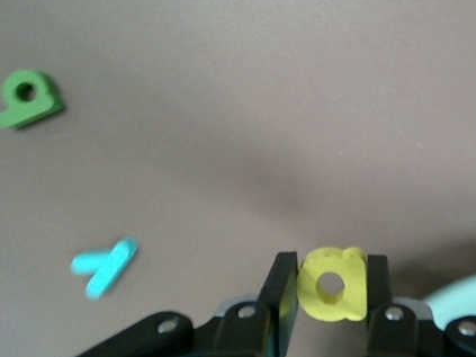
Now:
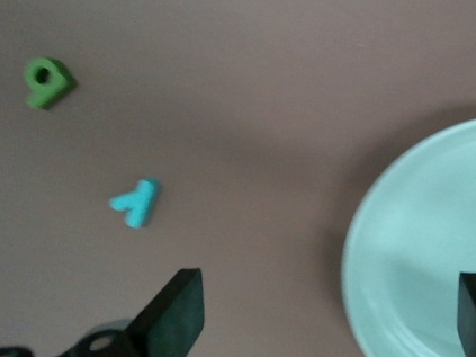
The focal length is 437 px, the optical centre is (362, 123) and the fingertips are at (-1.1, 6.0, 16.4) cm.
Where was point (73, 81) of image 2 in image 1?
[61, 105]
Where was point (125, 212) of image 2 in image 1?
[85, 277]
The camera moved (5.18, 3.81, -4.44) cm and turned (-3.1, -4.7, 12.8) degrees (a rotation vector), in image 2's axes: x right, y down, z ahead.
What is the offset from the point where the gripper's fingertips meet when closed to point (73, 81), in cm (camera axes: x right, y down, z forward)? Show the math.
Same point in image 1: (61, 105)
Lens distortion: small
With the camera's turn undone = (61, 105) rotated by (3.1, 4.7, -12.8) degrees = (112, 143)
Parallax in y = 143 - 81 = 62 px
Pixels from centre = 143 - 123 = 20 px
Depth = (focal length · move down - pixels from centre · move ahead) / parallax = (437 · 3.81 - 20 · (-4.44)) / 62 = (1664.97 - (-88.8)) / 62 = 1753.77 / 62 = 28.3 cm
Right of the camera ≈ -19.0 cm
Down from the camera ≈ -2.7 cm
From the fingertips = (right, down, depth) - fingertips = (-19.0, -2.7, 28.3) - (-1.1, 6.0, 16.4) = (-17.9, -8.7, 11.9) cm
Between the fingers? no
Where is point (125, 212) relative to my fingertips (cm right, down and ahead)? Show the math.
Same point in image 1: (85, 277)
Lens distortion: small
With the camera's turn undone = (85, 277) rotated by (3.1, 4.7, -12.8) degrees = (173, 295)
Parallax in y = 295 - 212 = 83 px
Pixels from centre = 295 - 123 = 172 px
Depth = (focal length · move down - pixels from centre · move ahead) / parallax = (437 · 3.81 - 172 · (-4.44)) / 83 = (1664.97 - (-763.68)) / 83 = 2428.65 / 83 = 29.3 cm
Right of the camera ≈ -16.1 cm
Down from the camera ≈ 6.0 cm
From the fingertips = (right, down, depth) - fingertips = (-16.1, 6.0, 29.3) - (-1.1, 6.0, 16.4) = (-15.0, 0.0, 12.9) cm
Between the fingers? no
